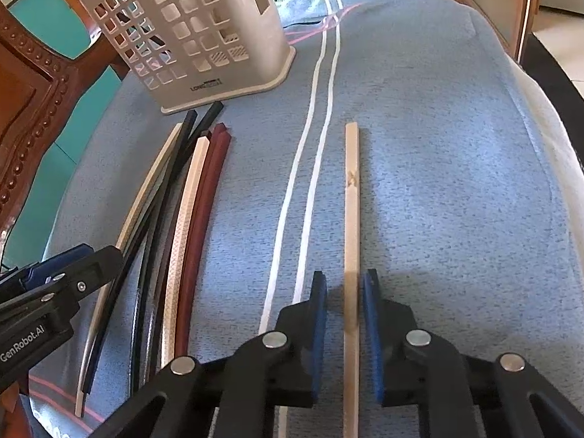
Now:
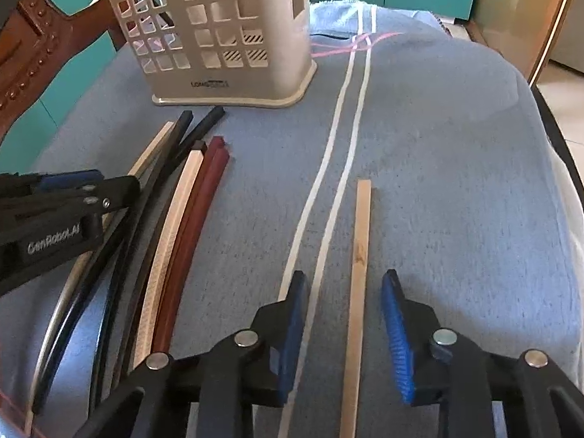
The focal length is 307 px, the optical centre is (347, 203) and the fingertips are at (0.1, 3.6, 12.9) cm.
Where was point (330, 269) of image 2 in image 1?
[319, 202]
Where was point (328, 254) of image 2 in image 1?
[317, 190]
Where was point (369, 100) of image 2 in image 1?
[340, 66]
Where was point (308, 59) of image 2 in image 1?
[285, 46]
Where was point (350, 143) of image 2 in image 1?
[328, 102]
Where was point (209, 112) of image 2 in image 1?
[209, 108]
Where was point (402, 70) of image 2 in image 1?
[365, 34]
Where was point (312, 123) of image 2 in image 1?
[295, 95]
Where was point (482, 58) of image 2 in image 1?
[436, 5]
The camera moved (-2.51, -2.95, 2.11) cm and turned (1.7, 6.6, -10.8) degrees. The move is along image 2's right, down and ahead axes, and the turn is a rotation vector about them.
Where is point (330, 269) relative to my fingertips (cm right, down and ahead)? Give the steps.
In image 1: (319, 202)
Lens distortion: small
Corrected for the turn = (319, 202) rotated by (-1.7, -6.6, 10.8) degrees = (283, 202)
Shift in y = 202 - 269 = -67 px
Pixels from centre = 202 - 203 = -1 px
Depth = (focal length * move down - pixels from centre * move ahead) / shift = (307 * (-2.95) - (-1) * 2.11) / (-67) = (-905.65 - (-2.11)) / (-67) = -903.54 / (-67) = 13.5 cm
Right of the camera = (x - centre x) * depth / focal length = (330 - 347) * 13.5 / 307 = -0.7 cm
Down from the camera = (y - centre y) * depth / focal length = (269 - 203) * 13.5 / 307 = 2.9 cm
Offset = (right, down, depth) - fingertips = (-0.7, 2.9, 13.5) - (0.1, 3.6, 12.9) = (-0.8, -0.7, 0.6) cm
Between the fingers? maybe
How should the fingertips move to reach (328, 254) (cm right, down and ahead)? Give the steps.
In image 1: (317, 190)
Lens distortion: small
Corrected for the turn = (317, 190) rotated by (-1.7, -6.6, 10.8) degrees = (283, 190)
Shift in y = 190 - 254 = -64 px
Pixels from centre = 190 - 203 = -13 px
Depth = (focal length * move down - pixels from centre * move ahead) / shift = (307 * (-2.95) - (-13) * 2.11) / (-64) = (-905.65 - (-27.43)) / (-64) = -878.22 / (-64) = 13.7 cm
Right of the camera = (x - centre x) * depth / focal length = (328 - 347) * 13.7 / 307 = -0.8 cm
Down from the camera = (y - centre y) * depth / focal length = (254 - 203) * 13.7 / 307 = 2.3 cm
Offset = (right, down, depth) - fingertips = (-0.8, 2.3, 13.7) - (0.1, 3.6, 12.9) = (-0.9, -1.3, 0.8) cm
Between the fingers? maybe
